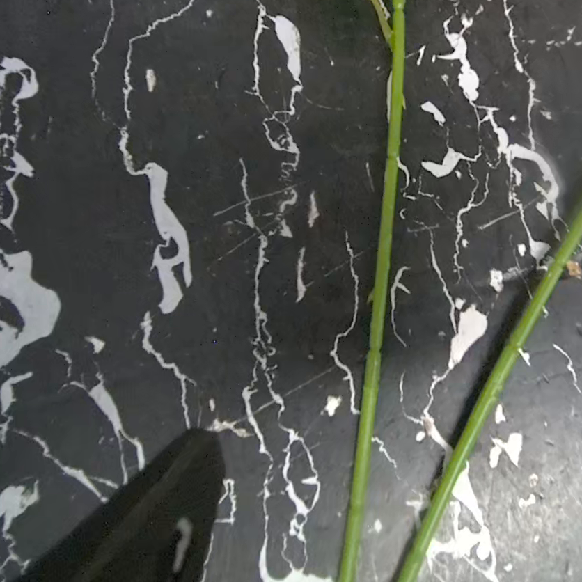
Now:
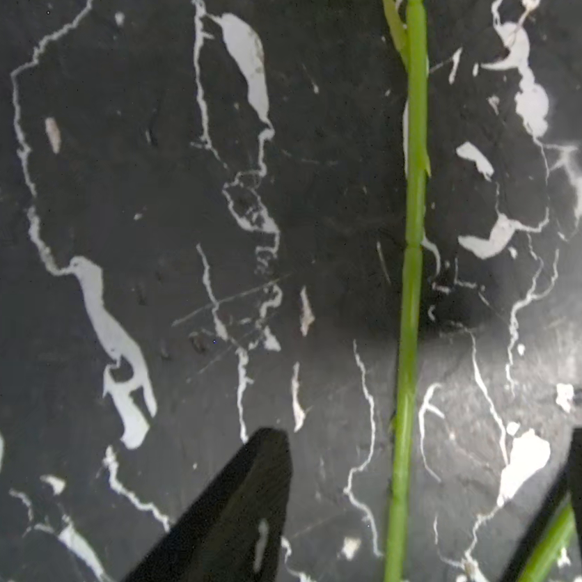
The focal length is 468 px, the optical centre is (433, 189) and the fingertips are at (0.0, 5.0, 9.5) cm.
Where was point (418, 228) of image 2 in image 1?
[396, 150]
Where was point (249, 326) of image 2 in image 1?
[271, 218]
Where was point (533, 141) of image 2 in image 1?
[470, 103]
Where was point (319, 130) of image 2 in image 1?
[332, 88]
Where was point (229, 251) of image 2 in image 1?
[262, 164]
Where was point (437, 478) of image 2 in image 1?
[404, 344]
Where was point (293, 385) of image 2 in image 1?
[299, 265]
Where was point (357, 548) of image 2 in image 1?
[337, 406]
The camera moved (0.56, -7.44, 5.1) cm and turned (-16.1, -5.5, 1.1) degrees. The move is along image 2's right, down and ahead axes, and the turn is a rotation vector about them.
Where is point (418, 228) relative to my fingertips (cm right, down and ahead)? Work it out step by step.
In image 1: (396, 150)
Lens distortion: small
Corrected for the turn = (396, 150) rotated by (16.1, 5.5, -1.1) degrees = (438, 11)
Shift in y = 11 - 228 = -217 px
Pixels from centre = 11 - 189 = -178 px
Depth = (focal length * move down - pixels from centre * move ahead) / shift = (468 * (-7.44) - (-178) * 5.1) / (-217) = (-3481.92 - (-907.8)) / (-217) = -2574.12 / (-217) = 11.9 cm
Right of the camera = (x - centre x) * depth / focal length = (418 - 433) * 11.9 / 468 = -0.4 cm
Down from the camera = (y - centre y) * depth / focal length = (228 - 189) * 11.9 / 468 = 1.0 cm
Offset = (right, down, depth) - fingertips = (-0.4, 1.0, 11.9) - (0.0, 5.0, 9.5) = (-0.4, -4.0, 2.4) cm
Is that point where the fingertips would close? no
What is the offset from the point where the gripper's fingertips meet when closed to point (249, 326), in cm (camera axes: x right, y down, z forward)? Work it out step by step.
In image 1: (271, 218)
Lens distortion: small
Corrected for the turn = (271, 218) rotated by (16.1, 5.5, -1.1) degrees = (317, 88)
Shift in y = 88 - 326 = -238 px
Pixels from centre = 88 - 189 = -101 px
Depth = (focal length * move down - pixels from centre * move ahead) / shift = (468 * (-7.44) - (-101) * 5.1) / (-238) = (-3481.92 - (-515.1)) / (-238) = -2966.82 / (-238) = 12.5 cm
Right of the camera: about -4.9 cm
Down from the camera: about 3.4 cm
Offset = (right, down, depth) - fingertips = (-4.9, 3.4, 12.5) - (0.0, 5.0, 9.5) = (-4.9, -1.6, 3.0) cm
Is that point where the fingertips would close? no
